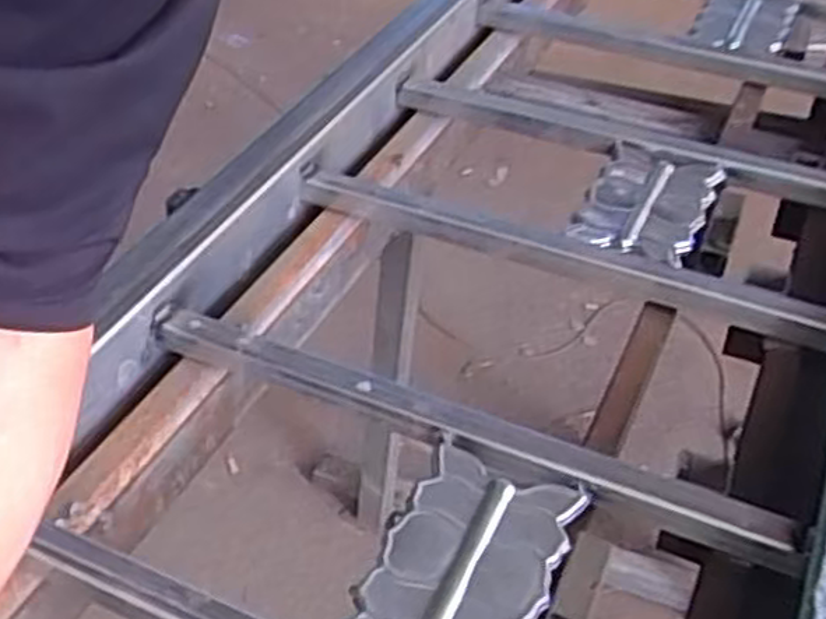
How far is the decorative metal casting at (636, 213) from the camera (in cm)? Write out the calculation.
Edge pixels: (588, 189), (707, 220)
Real size ≈ 8.4 cm
Apparent size = sqrt((707 - 588)^2 + (220 - 189)^2) = 123 px
Focal length ≈ 1010 px
Depth = focal length * real size / apparent size = 1010 * 8.4 / 123 = 69.0 cm
